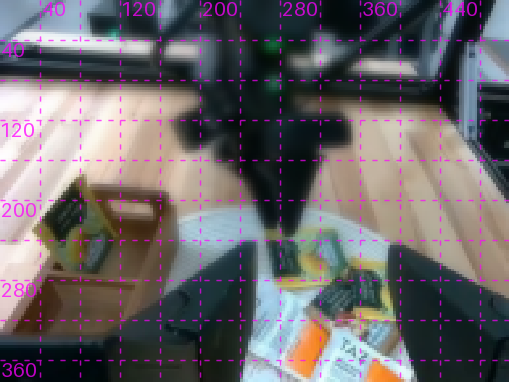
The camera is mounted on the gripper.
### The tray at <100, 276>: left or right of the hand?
left

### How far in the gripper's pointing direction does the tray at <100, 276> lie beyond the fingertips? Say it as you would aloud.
fourteen centimetres

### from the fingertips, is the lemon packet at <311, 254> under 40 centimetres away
yes

